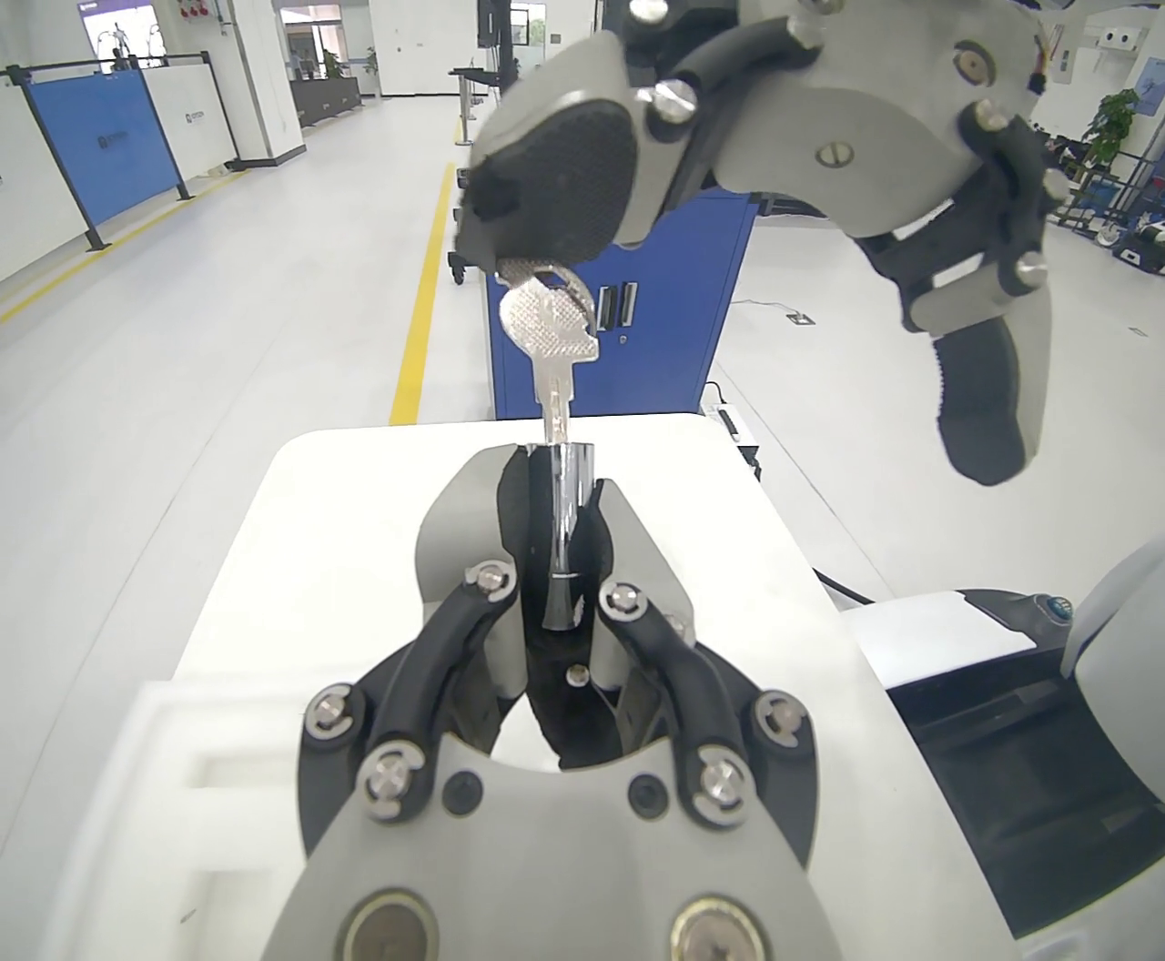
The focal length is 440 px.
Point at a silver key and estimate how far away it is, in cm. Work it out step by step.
Location: (548, 321)
Edge pixels: (541, 263), (562, 443)
Apparent size = √((562 − 541)² + (443 − 263)²) = 181 px
True size ≈ 4.5 cm
Depth = focal length × true size ÷ apparent size = 440 × 4.5 ÷ 181 = 10.9 cm
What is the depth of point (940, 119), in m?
0.084
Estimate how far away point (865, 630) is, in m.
0.683
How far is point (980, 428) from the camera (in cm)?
10.2
